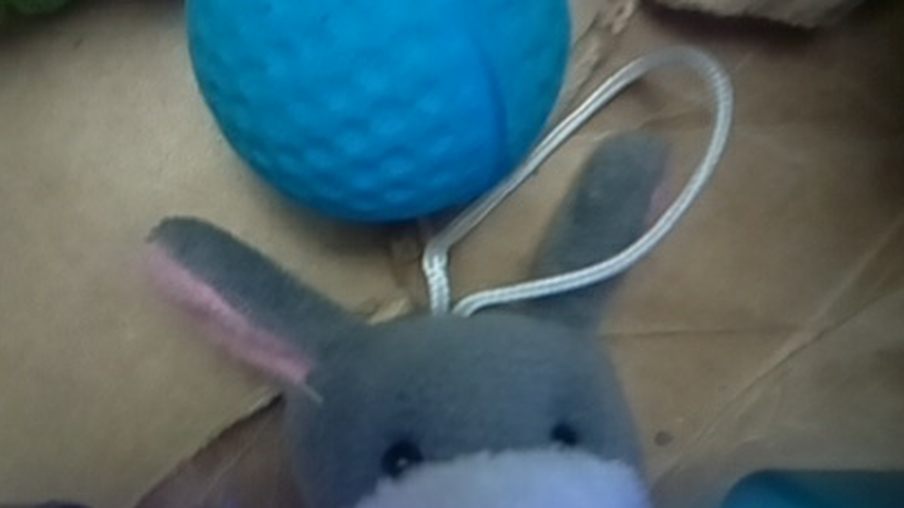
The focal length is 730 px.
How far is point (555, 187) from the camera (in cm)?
10.0
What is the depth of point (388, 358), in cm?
8.0
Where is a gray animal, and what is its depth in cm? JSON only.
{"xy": [464, 446], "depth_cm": 7.5}
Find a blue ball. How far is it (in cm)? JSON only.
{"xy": [379, 3], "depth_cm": 6.1}
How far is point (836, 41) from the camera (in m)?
0.092
